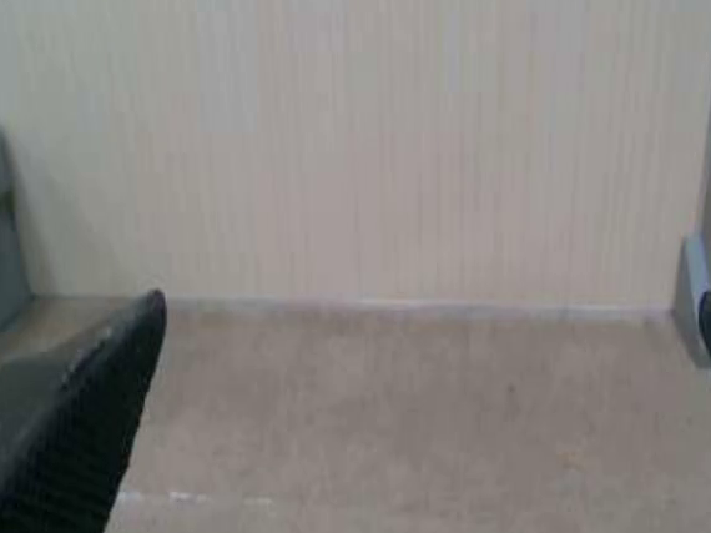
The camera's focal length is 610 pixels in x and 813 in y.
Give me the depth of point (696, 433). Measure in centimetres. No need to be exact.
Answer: about 81 centimetres
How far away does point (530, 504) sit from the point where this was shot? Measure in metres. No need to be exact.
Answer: about 0.73 metres
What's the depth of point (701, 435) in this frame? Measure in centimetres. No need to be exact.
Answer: about 81 centimetres
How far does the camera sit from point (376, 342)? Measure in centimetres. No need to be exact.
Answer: about 104 centimetres
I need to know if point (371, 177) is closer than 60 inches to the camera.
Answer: yep
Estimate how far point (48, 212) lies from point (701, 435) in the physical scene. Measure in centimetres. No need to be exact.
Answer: about 116 centimetres
